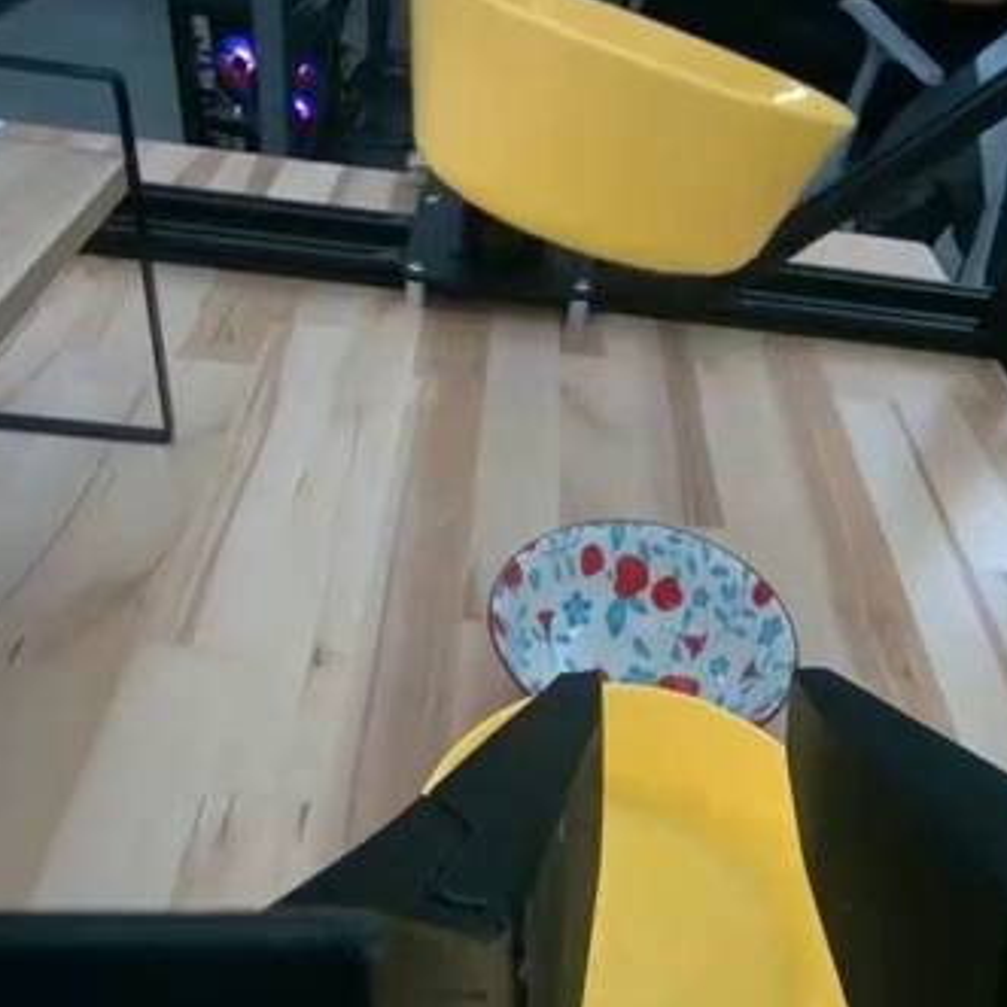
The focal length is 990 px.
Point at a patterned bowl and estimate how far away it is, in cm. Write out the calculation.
Position in the image: (625, 600)
Edge pixels: (490, 594), (792, 634)
Span in the image = sqrt((792 - 490)**2 + (634 - 594)**2) = 305 px
Actual span ~ 12.4 cm
Distance = focal length * actual span / span in the image = 990 * 12.4 / 305 = 40.2 cm
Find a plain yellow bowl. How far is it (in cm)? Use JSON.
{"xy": [631, 141], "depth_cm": 21.1}
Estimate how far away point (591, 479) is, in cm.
53.4
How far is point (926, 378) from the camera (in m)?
0.67
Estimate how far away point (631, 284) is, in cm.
66.2
